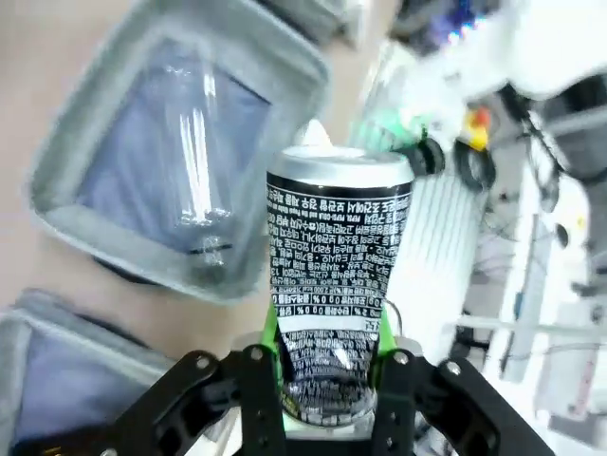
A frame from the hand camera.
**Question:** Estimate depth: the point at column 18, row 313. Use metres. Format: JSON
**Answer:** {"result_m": 0.207}

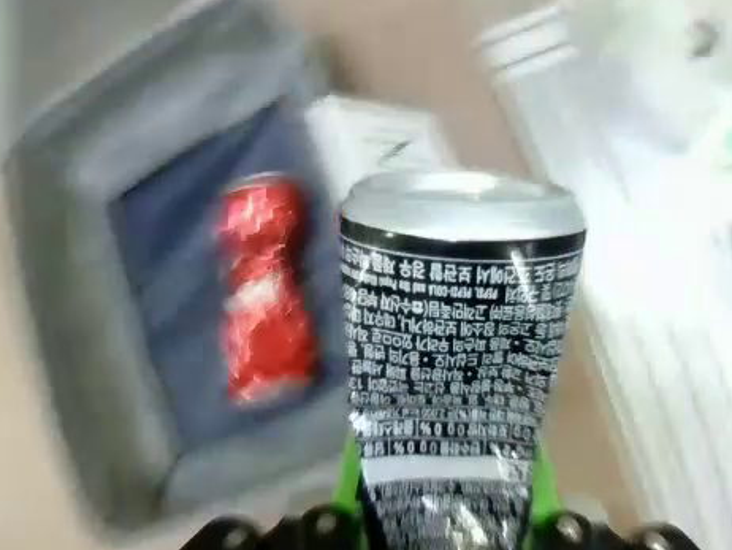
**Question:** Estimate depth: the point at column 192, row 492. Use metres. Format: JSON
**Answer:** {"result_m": 0.365}

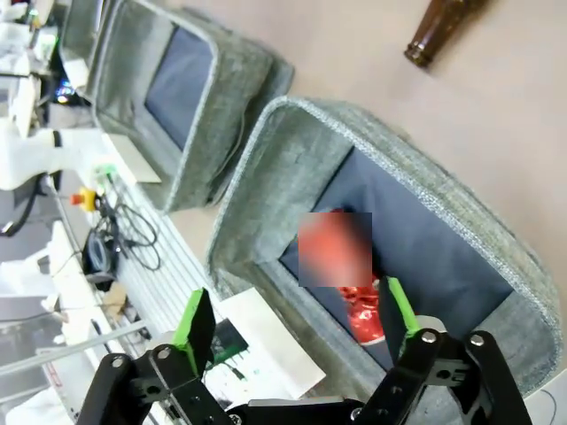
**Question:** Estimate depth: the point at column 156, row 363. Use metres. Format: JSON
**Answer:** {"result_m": 0.091}

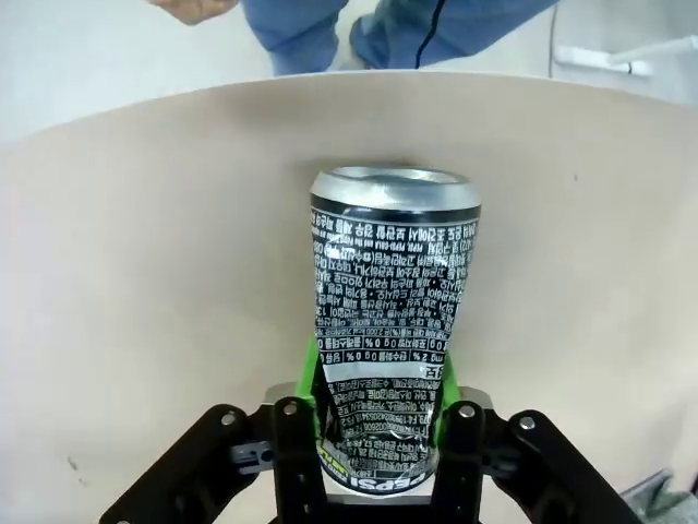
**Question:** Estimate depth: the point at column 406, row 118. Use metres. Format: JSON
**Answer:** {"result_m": 0.149}

